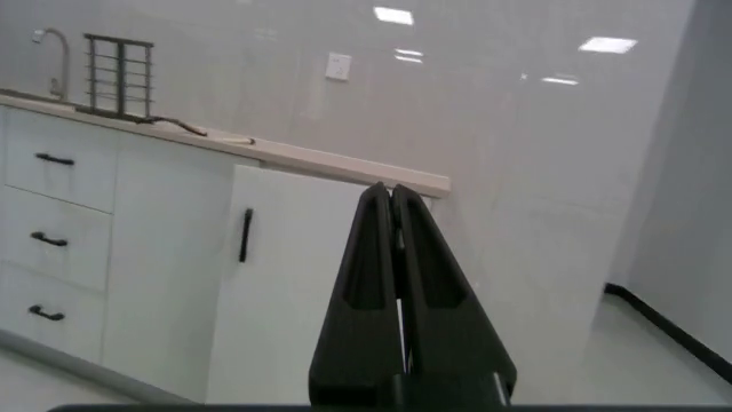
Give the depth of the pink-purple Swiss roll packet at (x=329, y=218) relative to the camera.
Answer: I can't answer that: there isn't a pink-purple Swiss roll packet in the photo.
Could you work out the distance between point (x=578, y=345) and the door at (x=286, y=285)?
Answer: It's about 42.6 inches.
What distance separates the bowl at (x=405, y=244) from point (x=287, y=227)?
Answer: I can't answer that: there isn't a bowl in the photo.
